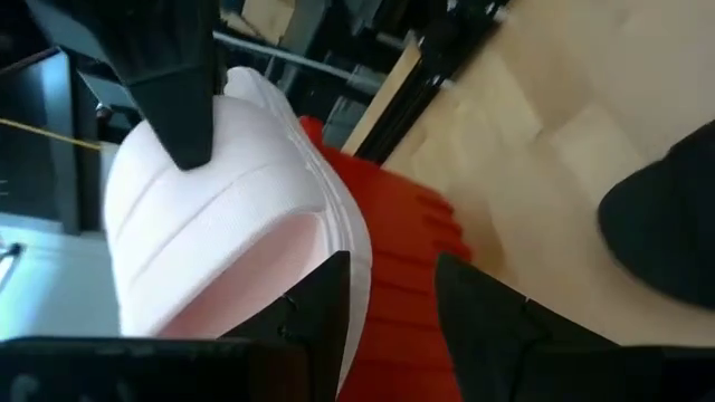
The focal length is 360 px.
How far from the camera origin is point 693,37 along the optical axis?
0.841ft

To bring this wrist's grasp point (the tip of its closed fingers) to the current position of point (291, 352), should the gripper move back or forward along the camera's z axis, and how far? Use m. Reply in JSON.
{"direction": "back", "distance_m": 0.062}

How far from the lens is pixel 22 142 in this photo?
129.14 inches

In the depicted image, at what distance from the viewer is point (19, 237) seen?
3734 millimetres

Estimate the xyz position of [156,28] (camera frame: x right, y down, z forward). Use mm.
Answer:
(-77, -66, 135)

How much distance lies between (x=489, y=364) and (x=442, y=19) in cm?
47.9

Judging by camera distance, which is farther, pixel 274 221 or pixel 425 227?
pixel 425 227

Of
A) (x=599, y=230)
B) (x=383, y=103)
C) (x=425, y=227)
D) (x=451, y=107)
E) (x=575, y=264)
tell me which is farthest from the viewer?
(x=383, y=103)

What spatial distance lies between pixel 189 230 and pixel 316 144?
0.23 m

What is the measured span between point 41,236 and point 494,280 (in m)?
5.13

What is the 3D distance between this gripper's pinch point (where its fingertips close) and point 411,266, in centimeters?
21.6

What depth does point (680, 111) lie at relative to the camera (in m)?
0.25

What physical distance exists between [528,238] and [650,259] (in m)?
0.12

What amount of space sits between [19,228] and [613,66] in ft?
16.98

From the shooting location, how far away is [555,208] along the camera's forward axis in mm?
321

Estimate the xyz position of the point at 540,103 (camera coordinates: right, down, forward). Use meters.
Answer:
(0.181, -0.103, 0.363)

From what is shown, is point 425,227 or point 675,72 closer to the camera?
point 675,72

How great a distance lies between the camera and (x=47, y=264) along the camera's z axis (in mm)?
3765

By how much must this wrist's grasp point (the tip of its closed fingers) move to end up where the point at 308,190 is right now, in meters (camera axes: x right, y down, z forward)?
(-0.027, -0.024, 0.008)

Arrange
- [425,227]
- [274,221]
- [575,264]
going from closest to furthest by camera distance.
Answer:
[274,221] → [575,264] → [425,227]

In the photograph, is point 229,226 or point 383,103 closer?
point 229,226

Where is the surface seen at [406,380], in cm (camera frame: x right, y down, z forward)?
(3.0, 11.5, 23.5)

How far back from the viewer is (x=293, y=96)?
3.023ft

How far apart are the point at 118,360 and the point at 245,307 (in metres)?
0.10

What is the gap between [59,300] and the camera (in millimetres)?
3684

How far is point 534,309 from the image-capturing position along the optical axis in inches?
2.71

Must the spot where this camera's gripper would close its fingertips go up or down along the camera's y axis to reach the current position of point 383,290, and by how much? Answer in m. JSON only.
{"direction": "down", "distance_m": 0.047}
